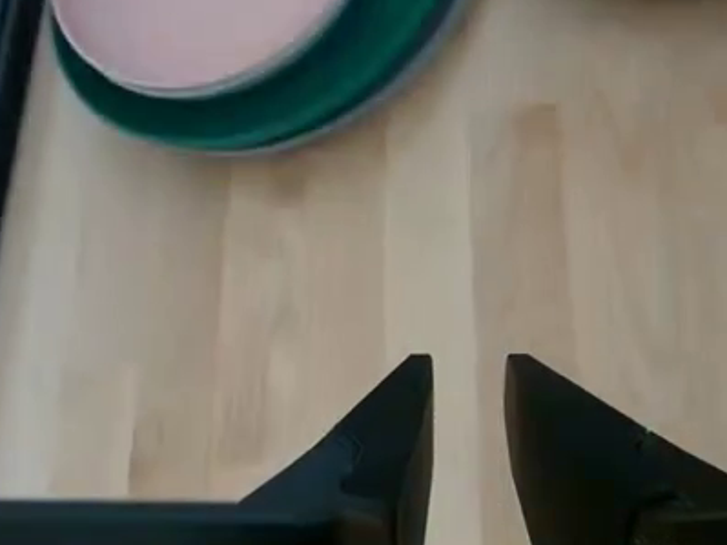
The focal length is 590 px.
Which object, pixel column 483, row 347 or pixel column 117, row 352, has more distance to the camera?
Pixel column 117, row 352.

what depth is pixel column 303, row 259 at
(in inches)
Approximately 13.3 inches.

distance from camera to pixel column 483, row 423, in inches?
Approximately 11.2 inches.

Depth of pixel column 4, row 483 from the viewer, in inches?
Approximately 13.9 inches.

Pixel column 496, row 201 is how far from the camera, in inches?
Approximately 12.4 inches.

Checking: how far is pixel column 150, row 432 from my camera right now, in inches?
Approximately 13.2 inches.

